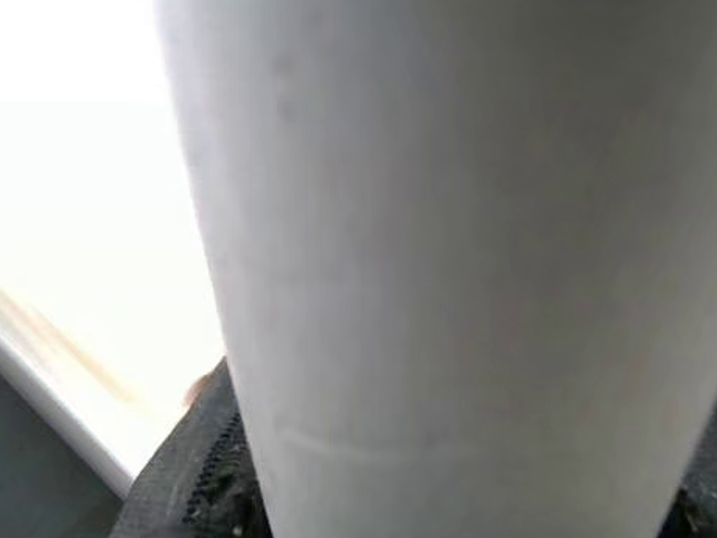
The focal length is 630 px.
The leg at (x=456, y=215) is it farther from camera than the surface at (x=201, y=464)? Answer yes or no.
No.
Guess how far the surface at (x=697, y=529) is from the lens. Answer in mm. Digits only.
59
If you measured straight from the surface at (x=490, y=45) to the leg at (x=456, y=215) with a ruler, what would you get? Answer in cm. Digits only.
1.1
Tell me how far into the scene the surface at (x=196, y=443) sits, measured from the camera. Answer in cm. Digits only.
6.8
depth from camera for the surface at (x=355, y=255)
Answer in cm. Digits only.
4.8
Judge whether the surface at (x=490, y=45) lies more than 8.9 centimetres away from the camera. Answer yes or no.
No.
